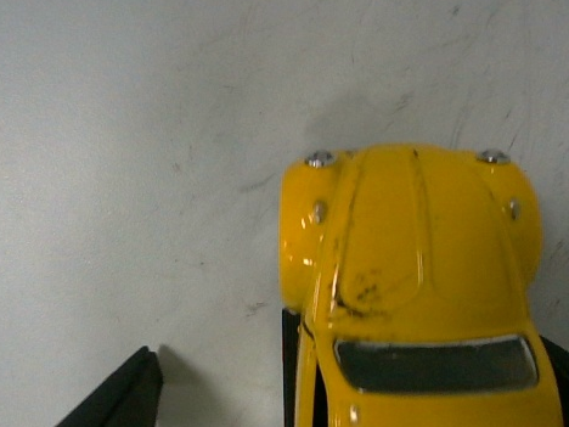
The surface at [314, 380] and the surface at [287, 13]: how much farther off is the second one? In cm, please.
3.0 centimetres.

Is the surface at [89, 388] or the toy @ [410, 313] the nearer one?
The toy @ [410, 313].

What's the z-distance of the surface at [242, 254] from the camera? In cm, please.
10.0 centimetres.

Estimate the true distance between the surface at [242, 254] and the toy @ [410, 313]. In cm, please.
4.0 centimetres.

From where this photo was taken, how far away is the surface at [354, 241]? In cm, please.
7.3 centimetres.

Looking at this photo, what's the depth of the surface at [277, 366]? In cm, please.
9.9 centimetres.

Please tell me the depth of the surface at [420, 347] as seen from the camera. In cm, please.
7.1 centimetres.

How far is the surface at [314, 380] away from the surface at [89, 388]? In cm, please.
5.4 centimetres.

